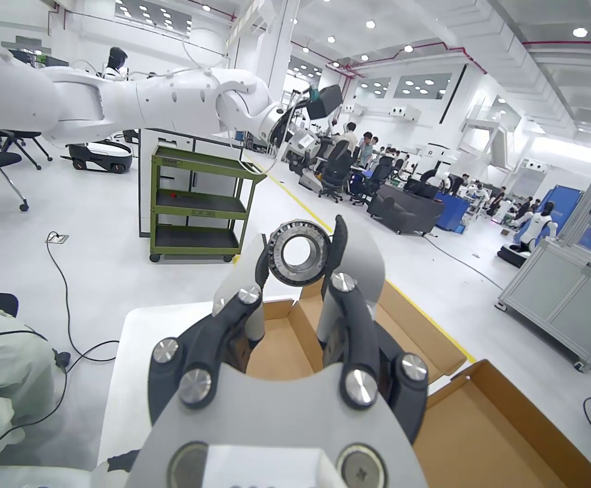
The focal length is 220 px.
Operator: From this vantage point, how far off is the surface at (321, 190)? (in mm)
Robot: 3882 millimetres
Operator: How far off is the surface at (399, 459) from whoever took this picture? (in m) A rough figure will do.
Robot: 0.04 metres
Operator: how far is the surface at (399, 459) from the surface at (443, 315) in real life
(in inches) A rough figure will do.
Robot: 87 inches
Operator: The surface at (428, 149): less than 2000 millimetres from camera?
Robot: no
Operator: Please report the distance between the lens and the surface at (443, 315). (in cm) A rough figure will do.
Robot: 175 centimetres
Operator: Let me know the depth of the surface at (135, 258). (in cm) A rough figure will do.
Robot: 151 centimetres
